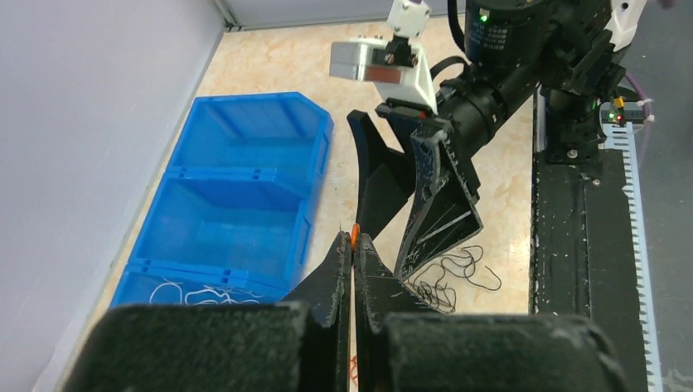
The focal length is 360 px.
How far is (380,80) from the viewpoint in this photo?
23.1 cm

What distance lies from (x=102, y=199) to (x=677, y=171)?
36.89 inches

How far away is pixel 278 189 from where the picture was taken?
1.770 feet

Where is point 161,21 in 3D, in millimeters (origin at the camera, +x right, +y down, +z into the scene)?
(-393, -369, 761)

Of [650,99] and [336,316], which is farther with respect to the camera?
[650,99]

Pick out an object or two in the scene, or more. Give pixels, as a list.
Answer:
- thin orange cable [353, 236]

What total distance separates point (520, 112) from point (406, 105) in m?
0.412

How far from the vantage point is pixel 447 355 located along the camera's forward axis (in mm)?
31

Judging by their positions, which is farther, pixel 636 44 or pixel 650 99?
pixel 636 44

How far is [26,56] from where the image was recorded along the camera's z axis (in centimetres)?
54.9

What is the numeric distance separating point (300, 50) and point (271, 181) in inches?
16.02

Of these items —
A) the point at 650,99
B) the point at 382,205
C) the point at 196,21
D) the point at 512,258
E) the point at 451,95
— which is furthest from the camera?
the point at 196,21

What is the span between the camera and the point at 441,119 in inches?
9.36

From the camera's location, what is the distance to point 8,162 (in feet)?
1.774

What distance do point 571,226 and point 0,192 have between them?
32.44 inches

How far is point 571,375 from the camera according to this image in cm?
3.0

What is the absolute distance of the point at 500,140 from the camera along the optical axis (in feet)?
1.874

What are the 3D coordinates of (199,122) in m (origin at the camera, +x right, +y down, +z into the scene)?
(-0.261, -0.131, 0.638)
